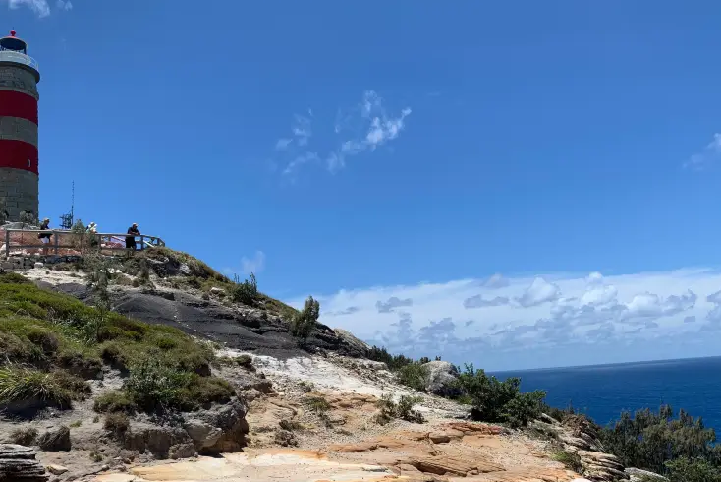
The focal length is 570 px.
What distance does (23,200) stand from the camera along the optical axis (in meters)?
43.1

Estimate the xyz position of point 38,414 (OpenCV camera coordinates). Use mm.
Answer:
(-6381, 3443, 10952)

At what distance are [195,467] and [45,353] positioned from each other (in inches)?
215

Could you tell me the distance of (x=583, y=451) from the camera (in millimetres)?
15556

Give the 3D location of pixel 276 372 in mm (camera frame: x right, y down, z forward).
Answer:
(-3161, 4931, 21063)

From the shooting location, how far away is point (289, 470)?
35.2ft

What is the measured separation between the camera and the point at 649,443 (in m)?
29.6

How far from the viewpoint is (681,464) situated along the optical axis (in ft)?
49.8

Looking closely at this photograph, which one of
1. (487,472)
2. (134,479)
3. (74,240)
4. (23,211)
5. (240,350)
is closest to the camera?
(134,479)

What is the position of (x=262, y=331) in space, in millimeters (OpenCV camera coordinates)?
(-4805, 4422, 27528)

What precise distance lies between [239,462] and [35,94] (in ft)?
148

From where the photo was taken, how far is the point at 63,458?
32.7 ft

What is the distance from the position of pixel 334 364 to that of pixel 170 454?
45.5 ft

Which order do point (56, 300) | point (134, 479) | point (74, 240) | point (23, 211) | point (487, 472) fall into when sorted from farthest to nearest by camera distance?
point (23, 211), point (74, 240), point (56, 300), point (487, 472), point (134, 479)

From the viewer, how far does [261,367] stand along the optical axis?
2128 centimetres

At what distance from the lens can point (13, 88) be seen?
144 feet

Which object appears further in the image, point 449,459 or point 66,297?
point 66,297

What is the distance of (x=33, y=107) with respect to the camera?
45.2 m

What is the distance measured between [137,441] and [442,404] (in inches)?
476

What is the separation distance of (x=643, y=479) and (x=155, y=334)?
14440 mm

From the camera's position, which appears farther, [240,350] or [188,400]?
[240,350]

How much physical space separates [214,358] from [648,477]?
43.2 feet

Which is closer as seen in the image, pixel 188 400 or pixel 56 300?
pixel 188 400
